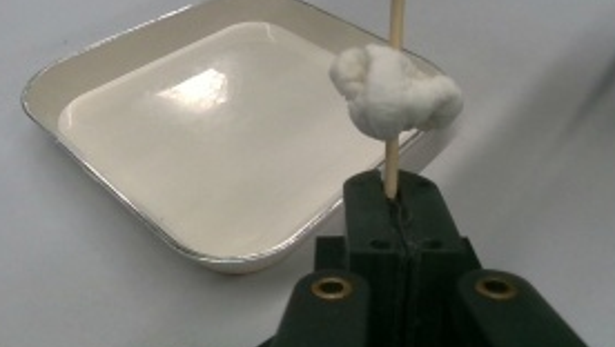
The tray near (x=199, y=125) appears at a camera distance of 0.22 metres.
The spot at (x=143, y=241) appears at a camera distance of 0.18 metres.
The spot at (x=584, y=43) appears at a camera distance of 0.29 metres.
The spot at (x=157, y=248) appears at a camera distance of 0.18 metres.
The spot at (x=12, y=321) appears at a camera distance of 0.16 metres.
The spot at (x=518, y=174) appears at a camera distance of 0.21 metres.
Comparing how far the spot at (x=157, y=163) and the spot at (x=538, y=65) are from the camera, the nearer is the spot at (x=157, y=163).
